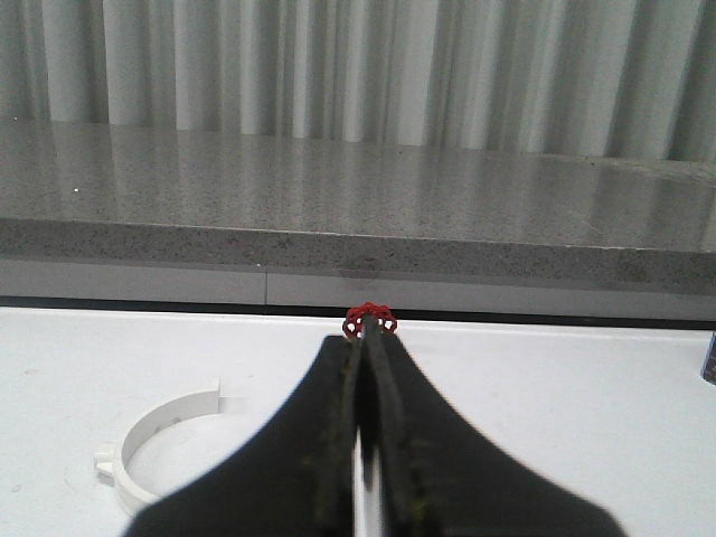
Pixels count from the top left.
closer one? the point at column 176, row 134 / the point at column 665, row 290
The point at column 665, row 290.
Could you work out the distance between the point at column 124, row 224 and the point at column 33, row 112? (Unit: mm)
768 millimetres.
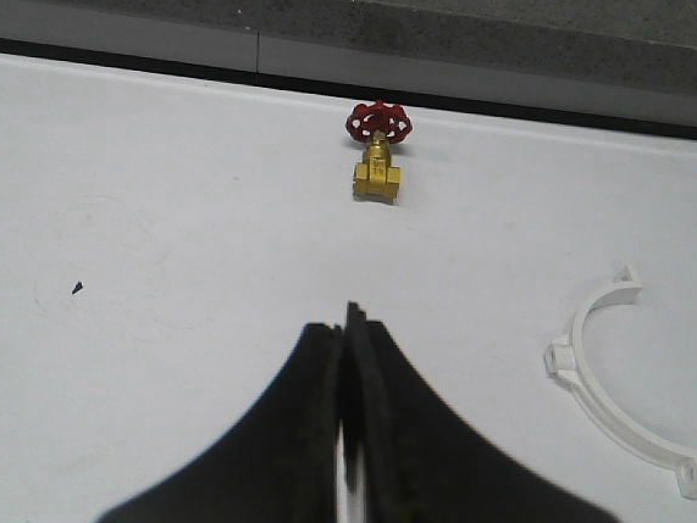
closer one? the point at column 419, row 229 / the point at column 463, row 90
The point at column 419, row 229.
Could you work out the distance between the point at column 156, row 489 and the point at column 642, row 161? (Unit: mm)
552 millimetres.
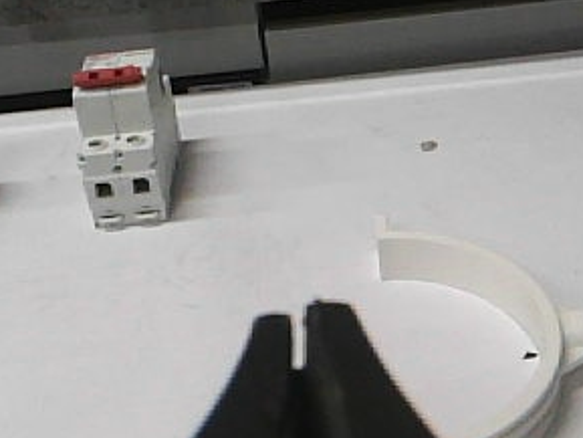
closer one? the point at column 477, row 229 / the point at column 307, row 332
The point at column 307, row 332.
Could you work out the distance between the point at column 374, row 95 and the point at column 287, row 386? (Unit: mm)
476 millimetres.
